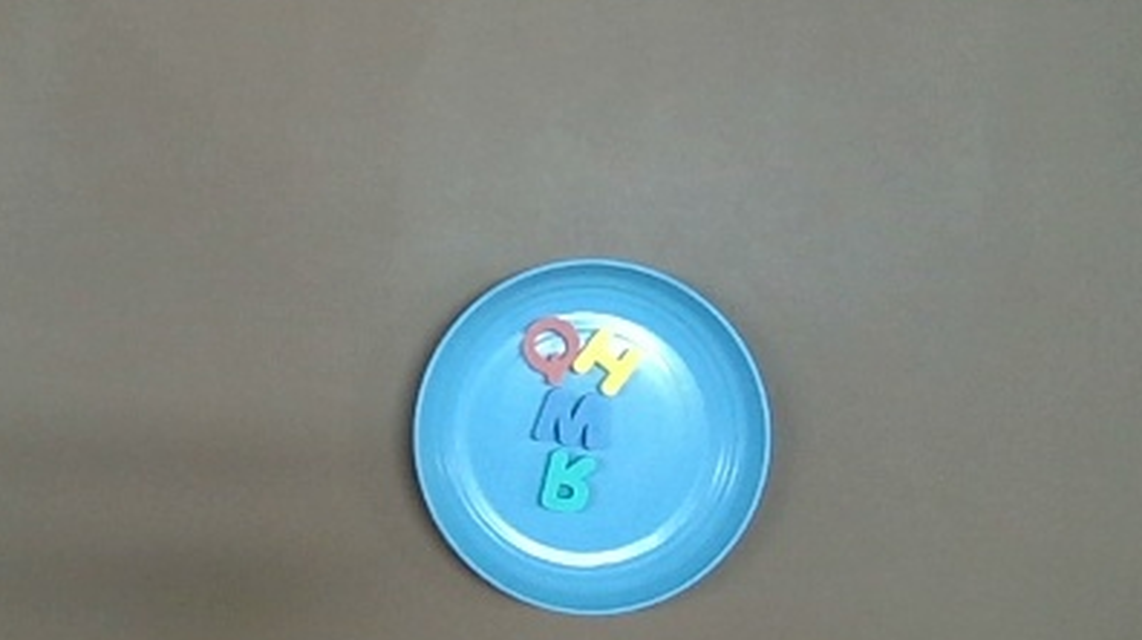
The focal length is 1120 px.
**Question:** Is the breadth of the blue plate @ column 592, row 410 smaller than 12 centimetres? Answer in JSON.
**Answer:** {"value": false}

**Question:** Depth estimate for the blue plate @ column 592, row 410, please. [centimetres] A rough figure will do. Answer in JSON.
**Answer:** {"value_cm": 64}

